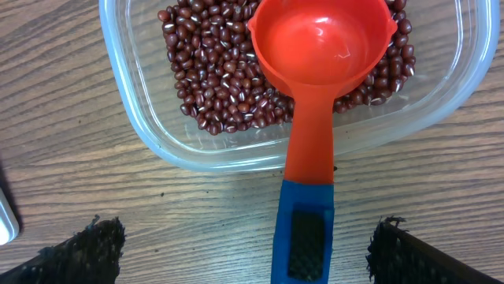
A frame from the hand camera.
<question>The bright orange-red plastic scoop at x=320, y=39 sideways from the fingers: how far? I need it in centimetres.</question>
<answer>Should be 3.8 cm to the right.</answer>
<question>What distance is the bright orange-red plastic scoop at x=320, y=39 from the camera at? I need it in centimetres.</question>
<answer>It's about 13.9 cm away.</answer>
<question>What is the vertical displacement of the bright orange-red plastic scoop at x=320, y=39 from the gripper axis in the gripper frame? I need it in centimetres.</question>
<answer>6.4 cm up relative to the gripper axis.</answer>
